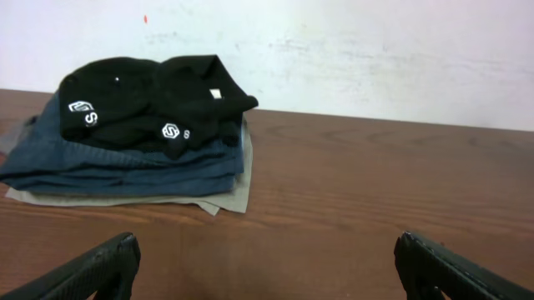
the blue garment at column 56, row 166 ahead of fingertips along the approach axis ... 0.176 m
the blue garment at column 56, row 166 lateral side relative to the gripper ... left
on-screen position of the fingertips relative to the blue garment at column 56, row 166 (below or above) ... below
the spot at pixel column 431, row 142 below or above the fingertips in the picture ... above
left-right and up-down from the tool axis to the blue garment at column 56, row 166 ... left 0.224 m / down 0.067 m
